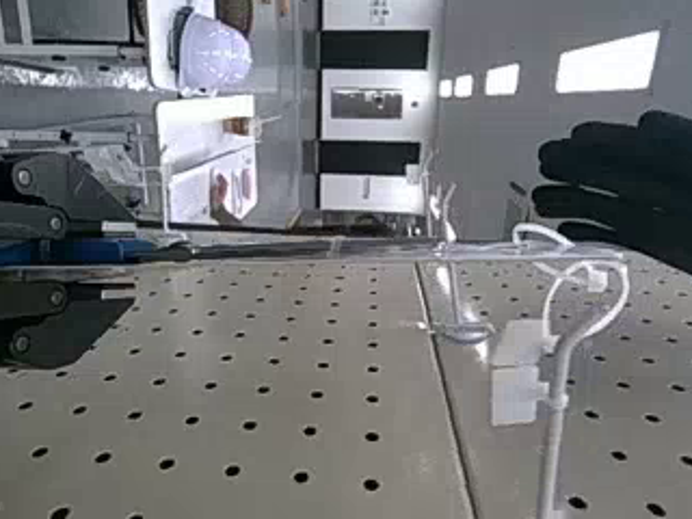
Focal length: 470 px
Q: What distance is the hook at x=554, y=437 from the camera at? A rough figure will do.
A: The hook at x=554, y=437 appears at a camera distance of 139 millimetres.
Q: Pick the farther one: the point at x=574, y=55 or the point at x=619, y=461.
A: Of the point at x=574, y=55 and the point at x=619, y=461, the one with the larger depth is the point at x=574, y=55.
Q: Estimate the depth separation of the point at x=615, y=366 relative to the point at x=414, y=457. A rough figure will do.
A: The range offset of the point at x=615, y=366 beyond the point at x=414, y=457 is 78 millimetres.
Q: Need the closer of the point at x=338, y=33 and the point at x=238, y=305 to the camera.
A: When the point at x=338, y=33 and the point at x=238, y=305 are compared by distance to the camera, the closer is the point at x=238, y=305.
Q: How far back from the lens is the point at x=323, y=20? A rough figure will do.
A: The z-distance from the camera to the point at x=323, y=20 is 4649 millimetres.
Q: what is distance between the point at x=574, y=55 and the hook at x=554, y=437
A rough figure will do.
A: The real-world distance between the point at x=574, y=55 and the hook at x=554, y=437 is approximately 3107 millimetres.
